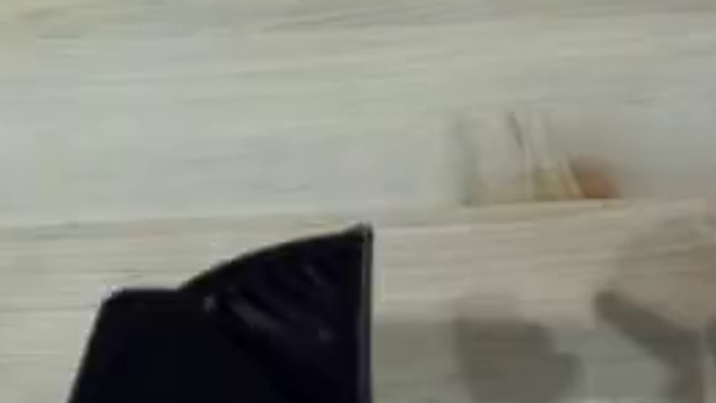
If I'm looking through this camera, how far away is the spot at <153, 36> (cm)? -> 48.7 centimeters, roughly.
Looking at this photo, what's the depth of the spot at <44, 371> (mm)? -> Maybe 457 millimeters.
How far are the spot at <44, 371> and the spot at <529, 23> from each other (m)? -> Somewhere around 0.283 meters.
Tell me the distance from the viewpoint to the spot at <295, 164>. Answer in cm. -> 47.4 centimeters, roughly.
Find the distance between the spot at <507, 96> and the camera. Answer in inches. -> Depth: 18.9 inches.
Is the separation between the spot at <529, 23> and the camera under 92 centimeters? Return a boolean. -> true
